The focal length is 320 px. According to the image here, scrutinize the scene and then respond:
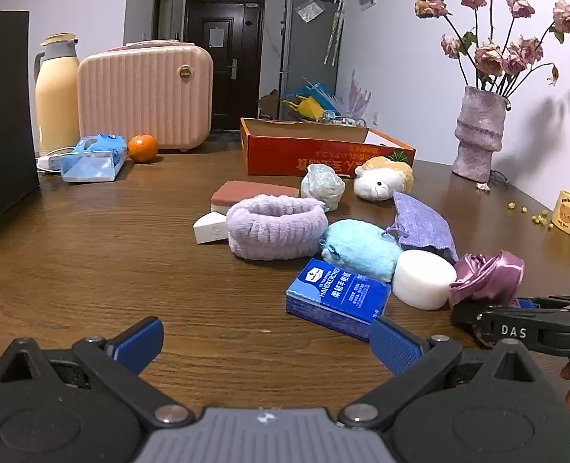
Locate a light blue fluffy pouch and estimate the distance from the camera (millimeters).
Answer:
(360, 245), 300 millimeters

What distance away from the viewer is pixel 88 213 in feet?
1.247

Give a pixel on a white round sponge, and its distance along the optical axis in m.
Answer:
(423,280), 0.263 m

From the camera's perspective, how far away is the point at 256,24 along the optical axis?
4127 mm

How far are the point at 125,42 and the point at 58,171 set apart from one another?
2.541 meters

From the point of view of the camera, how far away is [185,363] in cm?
19.9

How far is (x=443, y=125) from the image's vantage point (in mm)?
1254

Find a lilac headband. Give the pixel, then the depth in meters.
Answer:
(276, 228), 0.291 meters

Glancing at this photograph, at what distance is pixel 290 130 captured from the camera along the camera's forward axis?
2.481 feet

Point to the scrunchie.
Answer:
(490, 271)

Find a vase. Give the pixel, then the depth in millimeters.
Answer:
(481,137), 683 millimeters

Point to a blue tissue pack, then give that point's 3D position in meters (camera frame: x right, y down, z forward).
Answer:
[339,293], at (0.042, 0.047, 0.244)

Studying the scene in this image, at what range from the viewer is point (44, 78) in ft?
1.778

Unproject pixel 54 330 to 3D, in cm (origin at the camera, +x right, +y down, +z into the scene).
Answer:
(-18.1, 7.8, 20.0)

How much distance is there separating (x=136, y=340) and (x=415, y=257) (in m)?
0.259

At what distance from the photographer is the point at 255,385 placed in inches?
7.54

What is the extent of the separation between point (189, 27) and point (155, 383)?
16.952 ft

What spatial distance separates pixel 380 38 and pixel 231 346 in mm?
2260

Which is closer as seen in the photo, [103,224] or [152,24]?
[103,224]

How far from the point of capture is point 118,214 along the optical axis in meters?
0.387

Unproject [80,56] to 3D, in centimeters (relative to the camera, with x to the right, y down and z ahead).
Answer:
(-181.3, -160.6, 218.1)

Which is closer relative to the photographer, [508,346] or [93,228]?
[508,346]

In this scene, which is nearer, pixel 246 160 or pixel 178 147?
pixel 246 160
